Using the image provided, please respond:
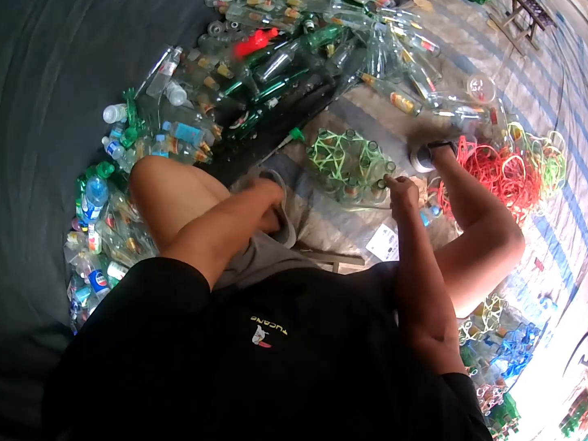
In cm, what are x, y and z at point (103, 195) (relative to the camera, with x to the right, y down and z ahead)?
(-71.9, -9.4, 74.3)

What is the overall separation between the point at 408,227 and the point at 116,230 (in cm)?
109.1

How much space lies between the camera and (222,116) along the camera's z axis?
923mm

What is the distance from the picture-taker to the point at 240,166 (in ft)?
2.971

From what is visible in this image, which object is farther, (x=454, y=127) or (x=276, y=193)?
(x=454, y=127)

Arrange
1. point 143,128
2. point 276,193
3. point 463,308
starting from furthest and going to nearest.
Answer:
point 143,128
point 276,193
point 463,308

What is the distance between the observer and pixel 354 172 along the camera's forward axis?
2.290 feet

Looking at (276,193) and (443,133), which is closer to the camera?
(276,193)

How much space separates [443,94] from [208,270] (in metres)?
0.931

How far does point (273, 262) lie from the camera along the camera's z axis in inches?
19.06

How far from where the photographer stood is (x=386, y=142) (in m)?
0.818

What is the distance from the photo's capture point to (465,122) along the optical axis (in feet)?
2.432

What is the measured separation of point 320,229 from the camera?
2.781ft

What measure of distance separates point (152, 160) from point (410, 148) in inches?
31.68

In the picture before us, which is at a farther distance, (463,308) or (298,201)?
(298,201)

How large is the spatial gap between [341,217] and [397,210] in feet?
1.102

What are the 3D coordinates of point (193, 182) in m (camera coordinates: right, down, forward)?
(-0.189, -0.072, 0.441)

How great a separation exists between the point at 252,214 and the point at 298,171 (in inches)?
17.32

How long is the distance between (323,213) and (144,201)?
59.0cm

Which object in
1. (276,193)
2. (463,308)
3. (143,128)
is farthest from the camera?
(143,128)

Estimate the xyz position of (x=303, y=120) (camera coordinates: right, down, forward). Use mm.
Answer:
(35, -364, 863)

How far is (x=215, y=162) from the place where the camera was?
3.031ft

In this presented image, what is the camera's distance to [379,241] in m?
0.806
